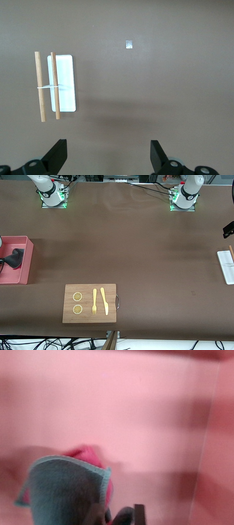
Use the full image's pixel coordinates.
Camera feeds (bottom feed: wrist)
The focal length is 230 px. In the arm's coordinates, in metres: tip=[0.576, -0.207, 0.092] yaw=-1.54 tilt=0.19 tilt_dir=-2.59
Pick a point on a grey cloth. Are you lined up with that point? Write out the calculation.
Grey cloth: pixel (63, 494)
Spot straight below the gripper: (118, 518)
Gap right in the image ≈ -0.041 m
Gap up in the image ≈ 0.009 m
Image right, in the arm's axes = (cos(yaw), sin(yaw)) = (cos(-1.54), sin(-1.54)) = (0.031, -1.000)
Image up, in the arm's axes = (-sin(yaw), cos(yaw)) = (1.000, 0.031)
Move = gap right × image right + gap up × image up = -0.041 × (0.031, -1.000) + 0.009 × (1.000, 0.031) = (0.008, 0.041) m
Goal = tip + move = (0.576, -0.207) + (0.008, 0.041) = (0.584, -0.166) m
Distance to move = √(0.008² + 0.041²) = 0.042 m
Lined up (within 0.02 m)? 0.042 ≥ 0.02, so no
